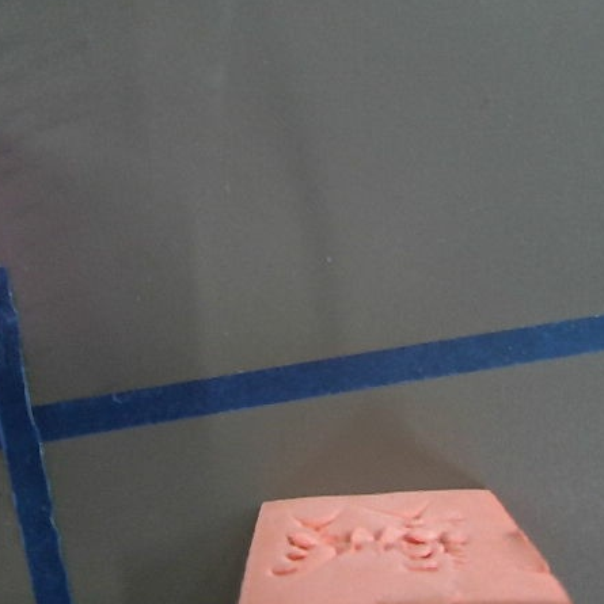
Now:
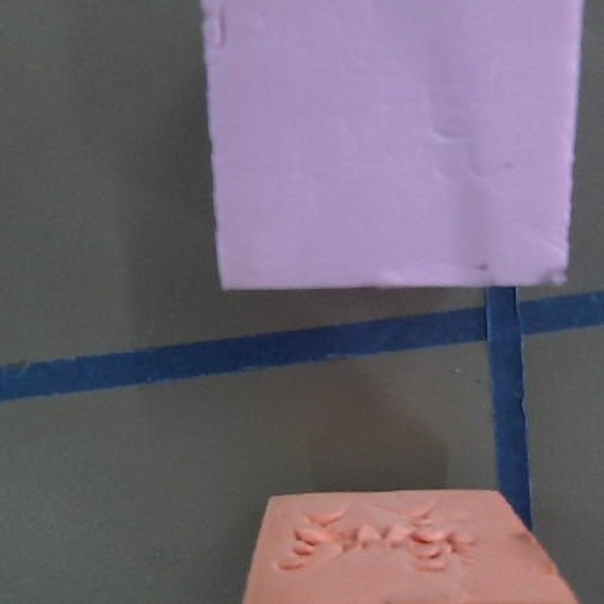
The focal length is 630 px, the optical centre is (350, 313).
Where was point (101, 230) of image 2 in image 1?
out of view
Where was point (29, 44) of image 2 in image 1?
out of view
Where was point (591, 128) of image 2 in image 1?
[88, 224]
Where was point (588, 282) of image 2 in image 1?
[108, 383]
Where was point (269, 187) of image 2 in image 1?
out of view
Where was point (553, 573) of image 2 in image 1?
moved
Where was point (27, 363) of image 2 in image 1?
out of view
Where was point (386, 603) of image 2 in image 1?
moved
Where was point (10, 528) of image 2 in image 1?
out of view
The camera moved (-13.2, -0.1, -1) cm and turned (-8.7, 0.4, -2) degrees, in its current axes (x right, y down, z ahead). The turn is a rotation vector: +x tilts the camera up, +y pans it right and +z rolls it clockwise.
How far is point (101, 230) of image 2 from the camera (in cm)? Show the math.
In image 1: out of view, so can't triangulate
Estimated depth ≈ 16.4 cm
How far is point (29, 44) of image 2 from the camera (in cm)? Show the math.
In image 1: out of view, so can't triangulate
Estimated depth ≈ 15.3 cm
